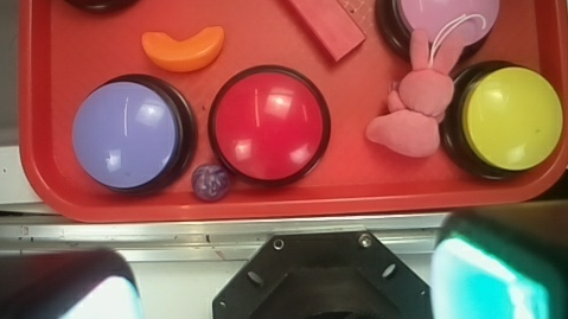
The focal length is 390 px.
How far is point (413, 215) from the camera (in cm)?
28.7
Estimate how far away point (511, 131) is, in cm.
25.9
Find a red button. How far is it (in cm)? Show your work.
Position in the image: (270, 122)
Edge pixels: (213, 107), (328, 143)
Size in pixels = √((328 − 213)² + (143 − 107)²) = 121 px
Actual size ≈ 8.2 cm
Depth = focal length × actual size / size in pixels = 390 × 8.2 / 121 = 26.4 cm
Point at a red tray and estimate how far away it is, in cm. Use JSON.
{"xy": [50, 186], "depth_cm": 28.0}
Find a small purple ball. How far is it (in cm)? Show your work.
Position in the image: (210, 182)
Edge pixels: (192, 183), (230, 183)
Size in pixels = 230 − 192 = 38 px
Actual size ≈ 2.7 cm
Depth = focal length × actual size / size in pixels = 390 × 2.7 / 38 = 27.7 cm
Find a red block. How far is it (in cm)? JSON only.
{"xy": [311, 0], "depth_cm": 27.6}
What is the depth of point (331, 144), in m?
0.29
